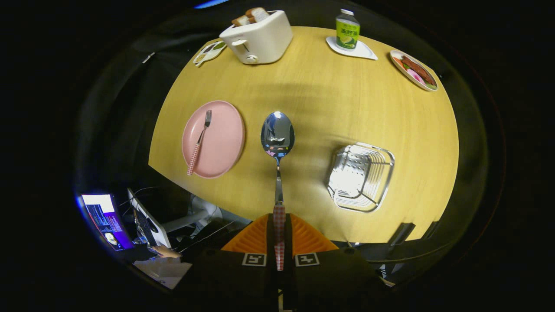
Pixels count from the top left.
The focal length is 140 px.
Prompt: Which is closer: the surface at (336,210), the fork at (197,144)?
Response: The surface at (336,210)

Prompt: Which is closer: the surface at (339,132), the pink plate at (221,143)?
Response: The surface at (339,132)

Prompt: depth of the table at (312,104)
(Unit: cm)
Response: 27.3 cm

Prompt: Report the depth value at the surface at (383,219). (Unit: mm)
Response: 220 mm

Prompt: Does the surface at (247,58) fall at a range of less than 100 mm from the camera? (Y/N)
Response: N

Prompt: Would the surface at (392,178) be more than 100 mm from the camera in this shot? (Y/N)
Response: Y

